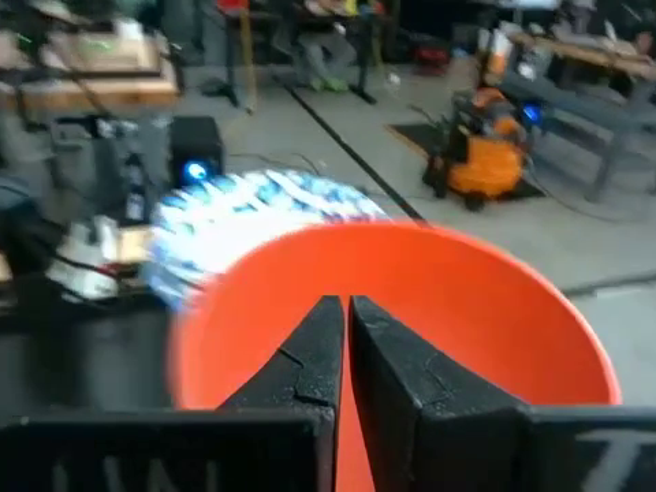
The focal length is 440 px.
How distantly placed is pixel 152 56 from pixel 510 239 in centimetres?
208.4

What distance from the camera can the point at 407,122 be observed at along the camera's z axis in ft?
13.592

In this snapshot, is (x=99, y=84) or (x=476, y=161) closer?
(x=99, y=84)

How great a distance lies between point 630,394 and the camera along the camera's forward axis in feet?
5.601

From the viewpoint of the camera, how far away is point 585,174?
342.9 cm

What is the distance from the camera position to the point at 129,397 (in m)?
0.480

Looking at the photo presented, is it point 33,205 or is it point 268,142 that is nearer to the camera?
point 33,205

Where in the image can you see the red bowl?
[450, 315]

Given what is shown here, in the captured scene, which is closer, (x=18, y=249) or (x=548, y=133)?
(x=18, y=249)

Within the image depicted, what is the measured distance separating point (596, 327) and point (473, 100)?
1.496 meters

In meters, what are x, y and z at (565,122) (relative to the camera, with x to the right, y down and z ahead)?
(1.786, -0.934, 3.391)

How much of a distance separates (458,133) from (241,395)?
2.967 m

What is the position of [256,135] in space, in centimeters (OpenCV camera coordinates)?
(-58.9, -89.6, 358.5)

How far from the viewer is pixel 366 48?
4283 millimetres

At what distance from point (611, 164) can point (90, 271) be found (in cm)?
340.5

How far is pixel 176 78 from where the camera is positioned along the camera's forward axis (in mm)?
1570

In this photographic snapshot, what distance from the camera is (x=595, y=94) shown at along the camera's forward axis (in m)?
3.165

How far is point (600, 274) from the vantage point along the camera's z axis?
2.388 m
